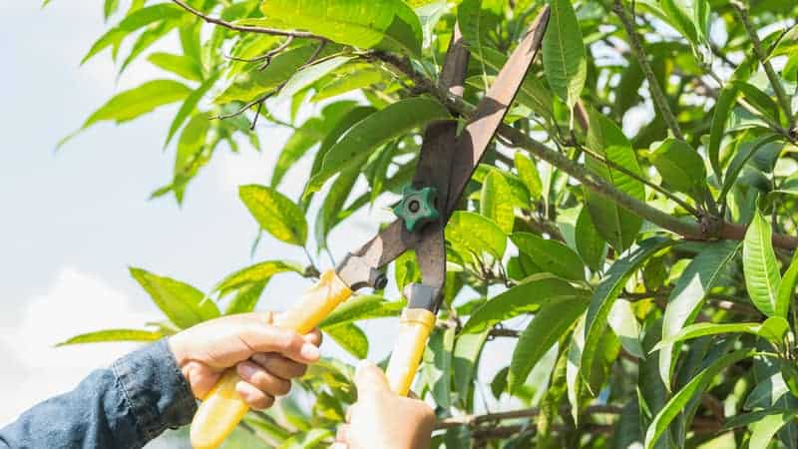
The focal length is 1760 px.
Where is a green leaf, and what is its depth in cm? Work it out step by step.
Location: (610, 296)
Edges: (582, 376), (651, 237)
Size in pixels = sqrt((651 - 582)^2 + (376 - 237)^2) = 155 px
Actual size: about 12.7 cm
Distance from the camera = focal length * actual size / size in pixels = 1760 * 12.7 / 155 = 144.2 cm
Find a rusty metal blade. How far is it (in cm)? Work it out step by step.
Location: (457, 160)
Edges: (359, 287), (547, 6)
Size in pixels = sqrt((547 - 359)^2 + (287 - 6)^2) = 338 px
Actual size: about 27.1 cm
Distance from the camera = focal length * actual size / size in pixels = 1760 * 27.1 / 338 = 141.1 cm
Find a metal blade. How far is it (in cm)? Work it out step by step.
Location: (494, 110)
Edges: (446, 216), (548, 6)
Size in pixels = sqrt((548 - 446)^2 + (216 - 6)^2) = 233 px
Actual size: about 18.2 cm
Distance from the camera = focal length * actual size / size in pixels = 1760 * 18.2 / 233 = 137.5 cm
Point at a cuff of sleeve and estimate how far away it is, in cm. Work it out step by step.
Location: (155, 389)
Edges: (138, 350), (173, 427)
Size in pixels = sqrt((173 - 138)^2 + (427 - 350)^2) = 85 px
Actual size: about 7.4 cm
Distance from the camera = focal length * actual size / size in pixels = 1760 * 7.4 / 85 = 153.2 cm
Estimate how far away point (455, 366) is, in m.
1.644
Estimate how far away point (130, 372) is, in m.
1.559
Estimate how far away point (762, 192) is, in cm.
157.4
